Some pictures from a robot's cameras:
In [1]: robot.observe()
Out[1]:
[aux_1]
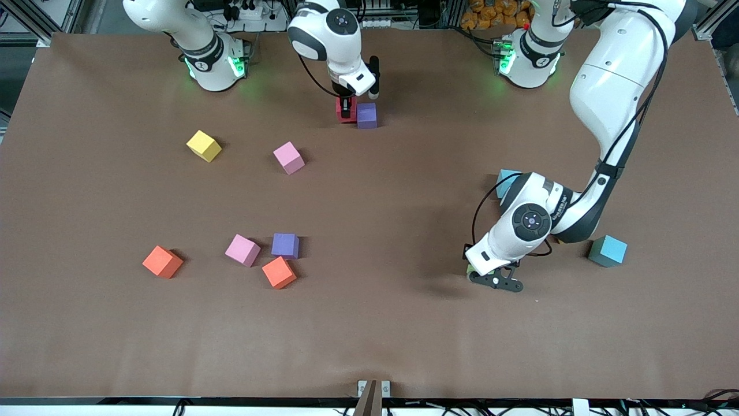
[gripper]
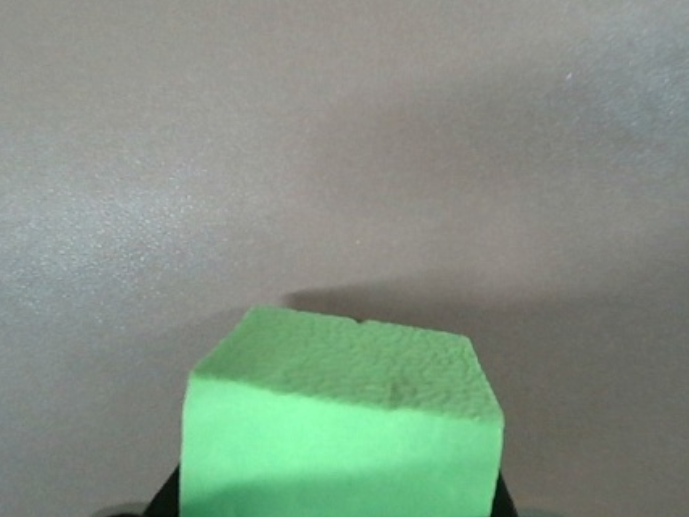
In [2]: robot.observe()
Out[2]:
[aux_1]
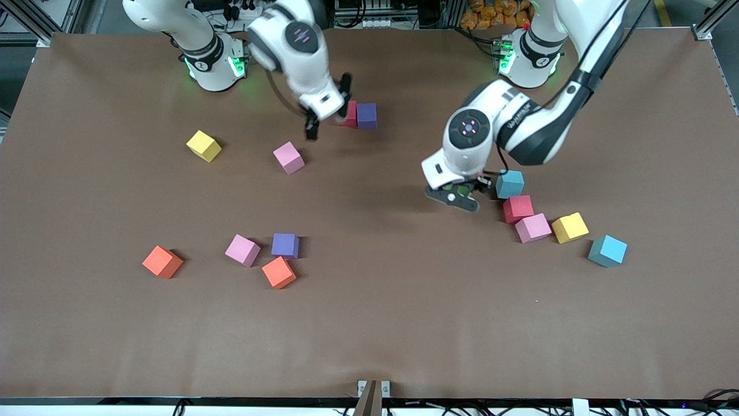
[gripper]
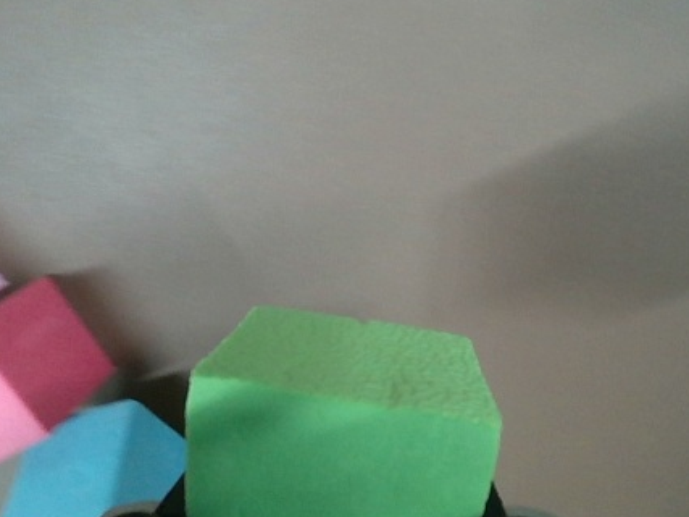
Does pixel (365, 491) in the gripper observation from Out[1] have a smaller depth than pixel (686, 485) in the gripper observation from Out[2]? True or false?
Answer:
True.
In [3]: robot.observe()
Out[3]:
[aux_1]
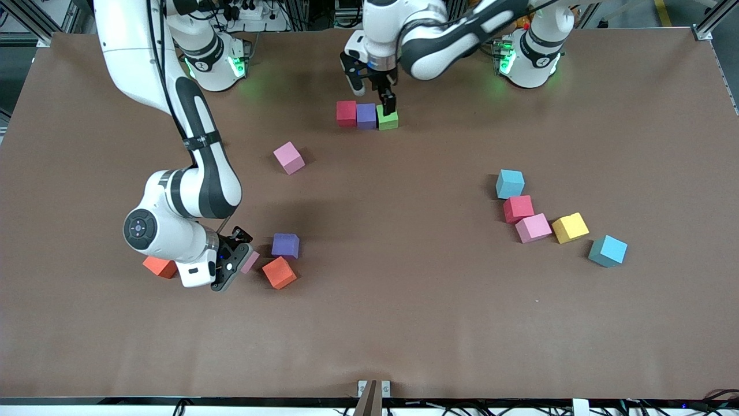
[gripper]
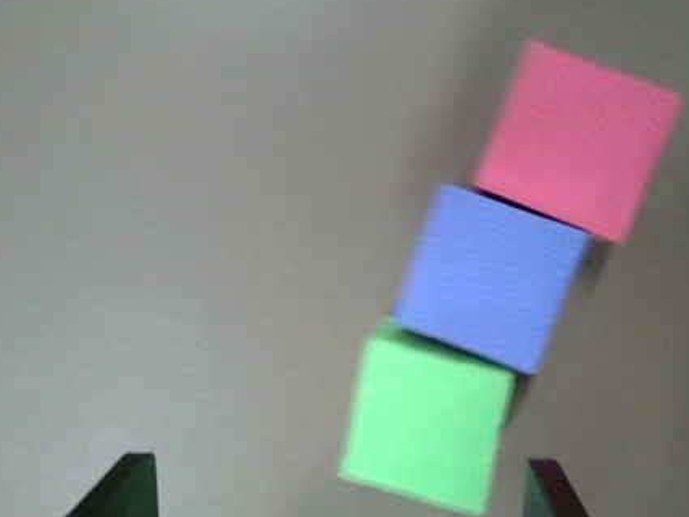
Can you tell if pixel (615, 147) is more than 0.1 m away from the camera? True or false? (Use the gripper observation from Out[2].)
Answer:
True.
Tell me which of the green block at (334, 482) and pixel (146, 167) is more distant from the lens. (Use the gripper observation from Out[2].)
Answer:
Pixel (146, 167).
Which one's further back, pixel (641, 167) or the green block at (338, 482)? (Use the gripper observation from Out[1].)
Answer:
Pixel (641, 167).
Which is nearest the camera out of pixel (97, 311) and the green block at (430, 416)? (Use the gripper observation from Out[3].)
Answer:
The green block at (430, 416).
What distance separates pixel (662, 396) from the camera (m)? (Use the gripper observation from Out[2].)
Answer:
Roughly 0.295 m.
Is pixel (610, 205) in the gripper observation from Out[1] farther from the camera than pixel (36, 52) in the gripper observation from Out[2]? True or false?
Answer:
False.
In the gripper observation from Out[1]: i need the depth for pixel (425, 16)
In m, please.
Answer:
Roughly 0.174 m.
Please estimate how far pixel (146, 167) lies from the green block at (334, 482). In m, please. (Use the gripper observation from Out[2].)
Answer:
Roughly 0.218 m.
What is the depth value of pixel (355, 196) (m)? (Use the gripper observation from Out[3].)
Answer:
Roughly 0.308 m.
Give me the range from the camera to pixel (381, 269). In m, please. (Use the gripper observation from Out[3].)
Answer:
Roughly 0.311 m.
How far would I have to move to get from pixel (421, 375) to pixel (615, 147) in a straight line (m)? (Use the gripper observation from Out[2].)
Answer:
Roughly 0.173 m.
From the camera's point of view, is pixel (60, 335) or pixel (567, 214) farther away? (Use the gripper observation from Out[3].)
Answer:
Pixel (60, 335).
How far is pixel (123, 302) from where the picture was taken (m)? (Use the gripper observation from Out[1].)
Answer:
Roughly 0.192 m.
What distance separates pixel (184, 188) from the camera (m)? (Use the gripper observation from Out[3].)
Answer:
Roughly 0.313 m.
